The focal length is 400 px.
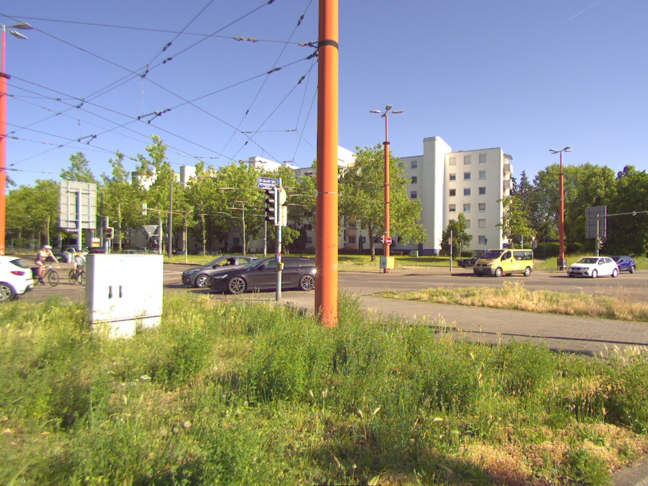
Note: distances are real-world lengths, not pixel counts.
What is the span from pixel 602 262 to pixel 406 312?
81.2 ft

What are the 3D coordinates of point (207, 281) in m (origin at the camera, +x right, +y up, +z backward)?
(-5.37, -1.71, -18.79)

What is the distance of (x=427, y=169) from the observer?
70.1 m

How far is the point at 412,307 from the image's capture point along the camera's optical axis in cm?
1062

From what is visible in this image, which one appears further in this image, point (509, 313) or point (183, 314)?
point (509, 313)

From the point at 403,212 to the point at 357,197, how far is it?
23.8 ft

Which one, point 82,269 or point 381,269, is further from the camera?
point 381,269

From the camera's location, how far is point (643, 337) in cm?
670

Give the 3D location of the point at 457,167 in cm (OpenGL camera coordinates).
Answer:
(2442, 1317, -7139)

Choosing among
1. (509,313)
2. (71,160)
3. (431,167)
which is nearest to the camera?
(509,313)

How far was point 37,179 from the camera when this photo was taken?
66198 mm

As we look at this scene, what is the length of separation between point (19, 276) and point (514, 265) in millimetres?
27786

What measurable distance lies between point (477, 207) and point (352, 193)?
1117 inches

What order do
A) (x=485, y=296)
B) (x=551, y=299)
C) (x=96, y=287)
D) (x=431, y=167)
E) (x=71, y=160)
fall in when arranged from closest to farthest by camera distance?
(x=96, y=287), (x=551, y=299), (x=485, y=296), (x=71, y=160), (x=431, y=167)

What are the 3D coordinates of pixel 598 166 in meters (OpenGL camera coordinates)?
(53.00, 14.26, -74.00)

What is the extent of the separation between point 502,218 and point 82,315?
195 feet

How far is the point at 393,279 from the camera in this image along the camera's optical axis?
2087 cm

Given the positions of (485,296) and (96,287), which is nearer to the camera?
(96,287)

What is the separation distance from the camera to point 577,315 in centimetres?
905

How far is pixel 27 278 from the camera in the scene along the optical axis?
13.5m

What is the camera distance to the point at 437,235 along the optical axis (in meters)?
70.3

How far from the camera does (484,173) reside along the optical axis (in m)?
68.9

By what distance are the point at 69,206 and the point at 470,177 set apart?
60.5m
